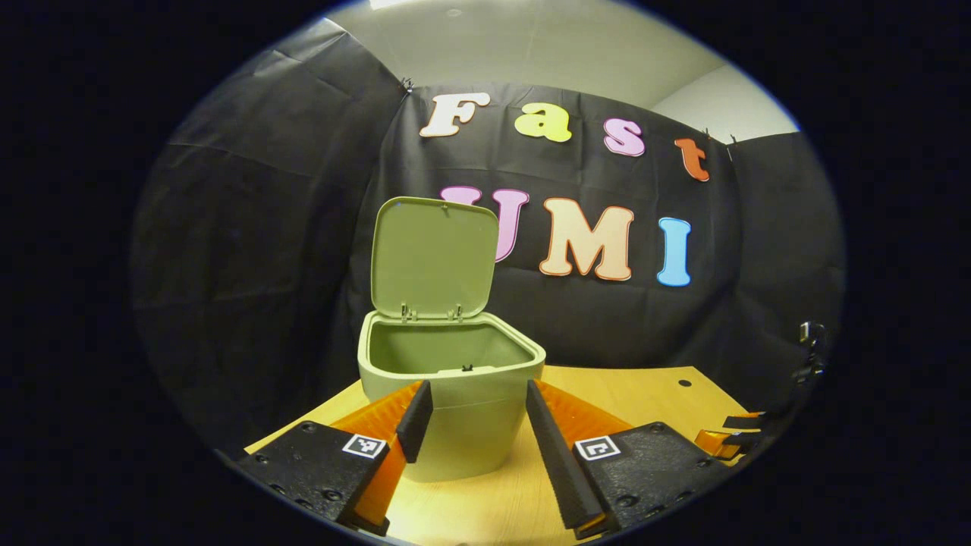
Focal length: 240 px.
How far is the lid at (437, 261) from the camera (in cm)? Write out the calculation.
Actual span ≈ 17.4 cm
Edge pixels: (372, 253), (493, 268)
Span in pixels = √((493 − 372)² + (268 − 253)²) = 122 px
Distance from the camera = focal length × actual span ÷ span in pixels = 240 × 17.4 ÷ 122 = 34.2 cm
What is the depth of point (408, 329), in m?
0.332
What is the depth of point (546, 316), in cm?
75.2
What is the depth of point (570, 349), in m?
0.746
